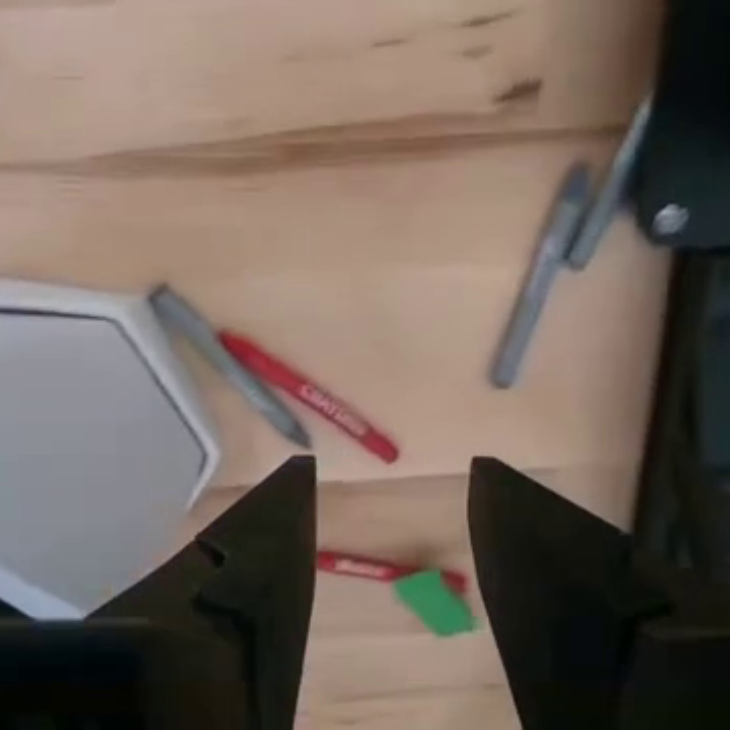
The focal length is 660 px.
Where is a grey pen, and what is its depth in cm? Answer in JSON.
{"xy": [226, 366], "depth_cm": 25.3}
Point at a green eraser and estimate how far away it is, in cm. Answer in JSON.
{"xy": [428, 601], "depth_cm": 29.9}
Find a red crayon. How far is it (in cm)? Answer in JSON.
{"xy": [311, 394], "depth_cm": 25.9}
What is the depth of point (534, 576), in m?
0.080
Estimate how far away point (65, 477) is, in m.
0.159
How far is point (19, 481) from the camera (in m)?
0.145
